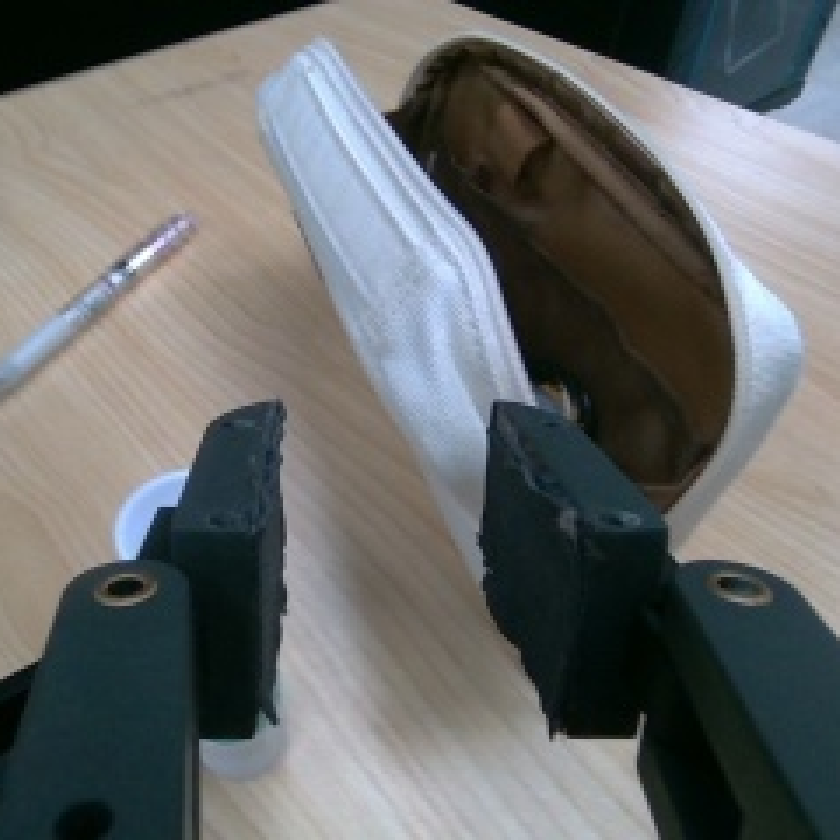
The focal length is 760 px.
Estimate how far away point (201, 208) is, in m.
0.394
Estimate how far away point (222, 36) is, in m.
0.560
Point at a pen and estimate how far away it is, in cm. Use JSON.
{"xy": [169, 236], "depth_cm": 36.1}
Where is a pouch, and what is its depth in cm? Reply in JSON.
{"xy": [540, 281], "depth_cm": 25.5}
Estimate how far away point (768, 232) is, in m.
0.362
